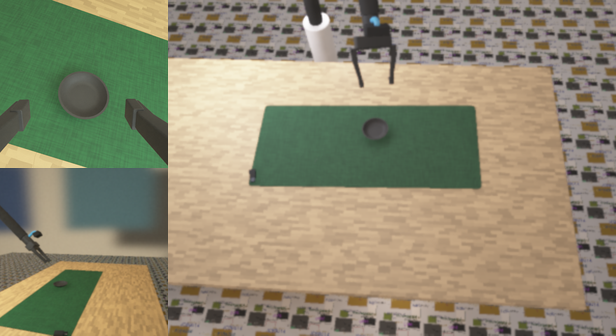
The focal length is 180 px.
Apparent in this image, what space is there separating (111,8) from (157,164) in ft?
1.007

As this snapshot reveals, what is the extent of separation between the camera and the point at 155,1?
43.2 centimetres

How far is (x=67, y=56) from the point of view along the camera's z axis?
0.313 meters

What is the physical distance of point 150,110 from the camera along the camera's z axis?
29.8 centimetres

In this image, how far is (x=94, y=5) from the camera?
385 millimetres

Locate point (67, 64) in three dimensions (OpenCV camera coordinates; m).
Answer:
(-0.027, -0.033, 0.306)

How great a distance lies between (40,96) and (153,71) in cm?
20.6

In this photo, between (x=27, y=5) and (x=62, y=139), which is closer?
(x=62, y=139)

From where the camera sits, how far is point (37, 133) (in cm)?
24.8

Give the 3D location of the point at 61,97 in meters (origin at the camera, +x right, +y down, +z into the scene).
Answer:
(-0.033, 0.019, 0.264)

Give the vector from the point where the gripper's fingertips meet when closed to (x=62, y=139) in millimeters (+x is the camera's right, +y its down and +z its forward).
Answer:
(-24, 57, 109)

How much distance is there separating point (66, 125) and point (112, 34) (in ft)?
0.649

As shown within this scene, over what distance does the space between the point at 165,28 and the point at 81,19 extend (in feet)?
0.606

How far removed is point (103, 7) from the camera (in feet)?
1.273

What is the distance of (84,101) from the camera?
27.8cm

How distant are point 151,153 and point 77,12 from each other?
0.938 ft

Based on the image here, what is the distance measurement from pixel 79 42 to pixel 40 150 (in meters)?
0.193

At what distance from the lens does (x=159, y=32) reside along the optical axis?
38.7 cm

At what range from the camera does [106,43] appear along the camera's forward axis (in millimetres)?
343

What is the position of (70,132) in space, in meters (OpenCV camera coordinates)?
(-0.019, 0.069, 0.257)

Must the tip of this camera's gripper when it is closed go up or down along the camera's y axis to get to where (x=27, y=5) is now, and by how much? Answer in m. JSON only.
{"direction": "up", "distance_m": 0.168}
